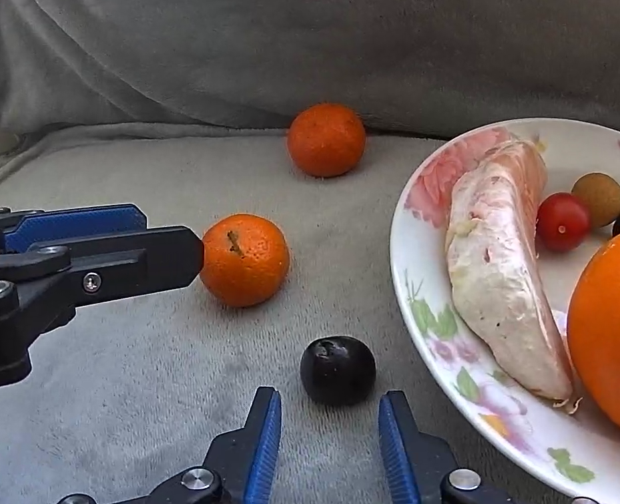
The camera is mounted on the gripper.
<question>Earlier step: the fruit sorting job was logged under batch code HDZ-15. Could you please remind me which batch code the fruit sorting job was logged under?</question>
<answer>Batch code HDZ-15</answer>
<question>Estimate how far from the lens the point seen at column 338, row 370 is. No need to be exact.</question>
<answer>12 cm</answer>
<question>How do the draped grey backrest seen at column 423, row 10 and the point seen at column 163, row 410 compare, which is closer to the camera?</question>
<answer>the point seen at column 163, row 410</answer>
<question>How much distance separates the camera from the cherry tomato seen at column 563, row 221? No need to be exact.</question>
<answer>14 cm</answer>
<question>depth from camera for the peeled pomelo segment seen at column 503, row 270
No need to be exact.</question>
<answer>11 cm</answer>
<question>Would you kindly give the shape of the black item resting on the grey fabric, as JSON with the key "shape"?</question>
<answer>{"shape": "round"}</answer>
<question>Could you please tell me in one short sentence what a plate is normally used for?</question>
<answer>A plate is normally used for holding and serving food.</answer>
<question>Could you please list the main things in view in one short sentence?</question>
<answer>There are small orange fruits, a dark round fruit, a floral plate holding a peeled citrus segment and other fruit, and black and blue gripper parts on a grey fabric surface.</answer>
